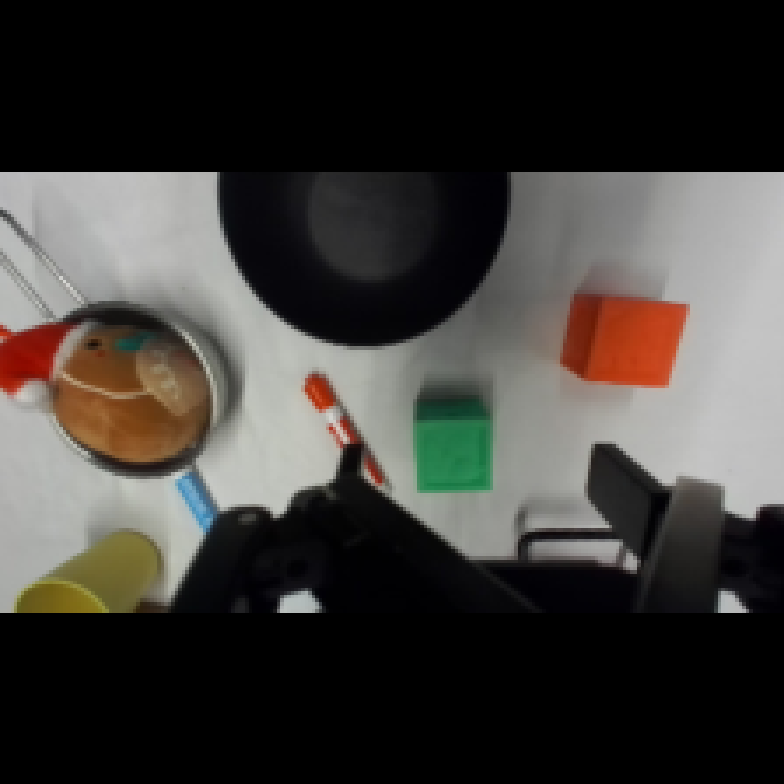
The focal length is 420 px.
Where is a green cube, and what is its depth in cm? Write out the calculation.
Pixel: (453, 439)
Edge pixels: (418, 446), (491, 446)
Span in pixels = 491 - 418 = 73 px
Actual span: about 5.1 cm
Depth = focal length * actual span / span in pixels = 420 * 5.1 / 73 = 29.3 cm
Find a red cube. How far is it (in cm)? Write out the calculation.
Pixel: (624, 337)
Edge pixels: (616, 382), (630, 299)
Span in pixels = sqrt((630 - 616)^2 + (382 - 299)^2) = 84 px
Actual span: about 5.3 cm
Depth = focal length * actual span / span in pixels = 420 * 5.3 / 84 = 26.5 cm
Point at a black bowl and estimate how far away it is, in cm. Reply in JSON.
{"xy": [365, 246], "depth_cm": 31.3}
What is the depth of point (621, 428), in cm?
34.0
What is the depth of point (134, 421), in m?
0.267
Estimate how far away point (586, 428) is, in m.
0.341
